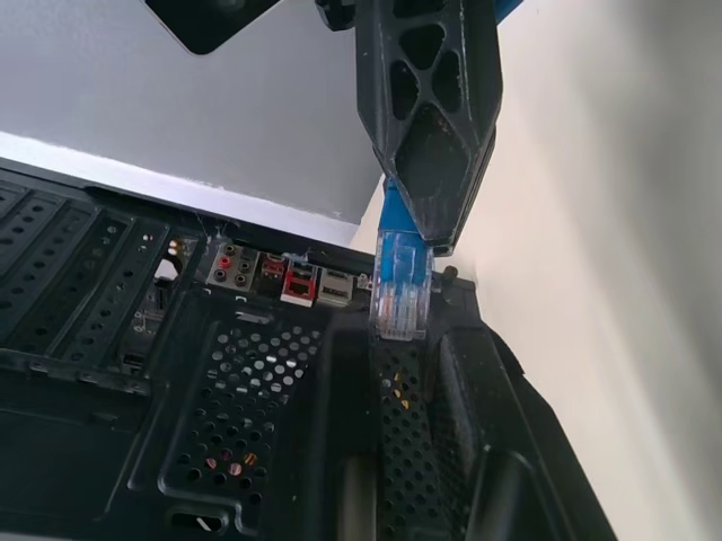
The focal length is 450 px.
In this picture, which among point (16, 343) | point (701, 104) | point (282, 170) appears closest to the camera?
point (701, 104)

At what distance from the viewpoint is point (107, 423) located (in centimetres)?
19.1

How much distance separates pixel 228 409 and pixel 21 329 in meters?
0.103

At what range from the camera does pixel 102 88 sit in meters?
0.652

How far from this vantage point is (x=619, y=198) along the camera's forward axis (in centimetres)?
19.7

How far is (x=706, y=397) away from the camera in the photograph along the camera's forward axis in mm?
140

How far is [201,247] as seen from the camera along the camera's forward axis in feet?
0.889

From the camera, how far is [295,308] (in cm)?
26.2

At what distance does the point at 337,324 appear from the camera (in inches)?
3.09

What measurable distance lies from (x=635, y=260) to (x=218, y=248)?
0.220 meters

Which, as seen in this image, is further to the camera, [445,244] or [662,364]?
[662,364]

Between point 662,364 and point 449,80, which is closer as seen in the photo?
point 449,80

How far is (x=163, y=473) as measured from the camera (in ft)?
0.603

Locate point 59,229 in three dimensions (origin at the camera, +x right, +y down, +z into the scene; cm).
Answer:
(-17.0, -2.6, 24.9)

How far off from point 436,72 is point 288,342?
0.191m

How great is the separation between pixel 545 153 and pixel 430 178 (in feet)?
0.731

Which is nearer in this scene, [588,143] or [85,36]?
[588,143]

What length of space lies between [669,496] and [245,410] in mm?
170

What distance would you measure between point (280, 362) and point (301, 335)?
22mm

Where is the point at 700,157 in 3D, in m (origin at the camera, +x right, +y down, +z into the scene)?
(0.124, -0.043, 0.162)

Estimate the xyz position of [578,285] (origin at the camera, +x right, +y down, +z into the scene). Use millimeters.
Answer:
(104, 5, 212)

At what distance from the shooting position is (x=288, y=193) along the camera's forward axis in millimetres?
807

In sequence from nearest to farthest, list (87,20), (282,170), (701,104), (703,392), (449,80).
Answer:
(449,80), (703,392), (701,104), (87,20), (282,170)
